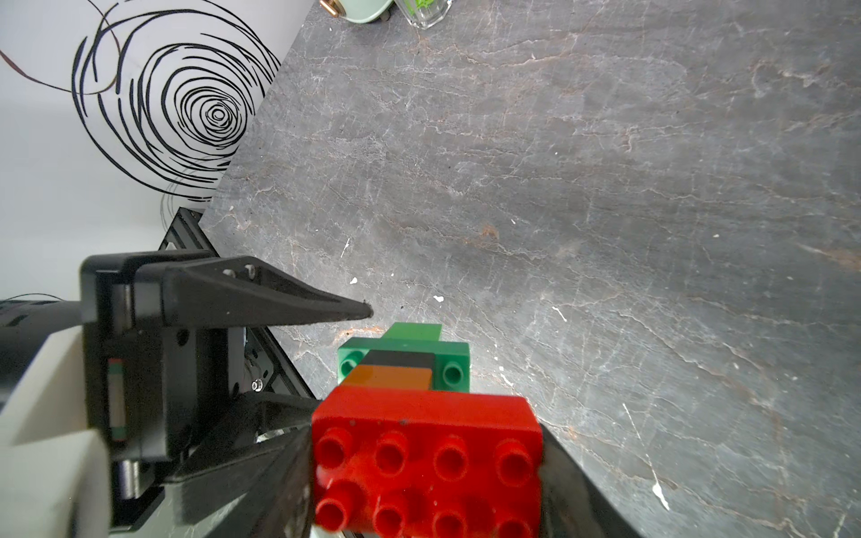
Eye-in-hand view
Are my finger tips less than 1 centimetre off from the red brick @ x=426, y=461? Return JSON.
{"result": false}

